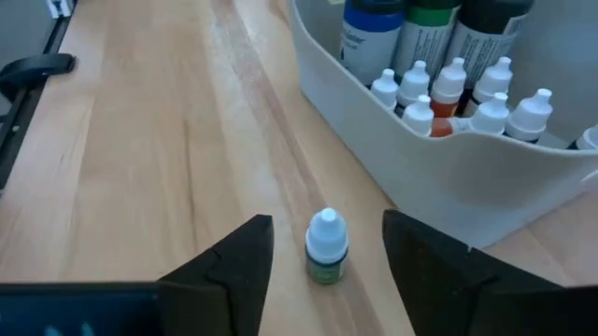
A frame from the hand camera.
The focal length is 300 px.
- horizontal and vertical TCP correction for the white tray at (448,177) (centimeters): 4.9 right and 1.0 up
- tool-frame move to the small green food coloring bottle (centimeters): 0.0 left, 1.6 down and 0.7 forward
- fingertip plane to the white tray (centimeters): 1.8
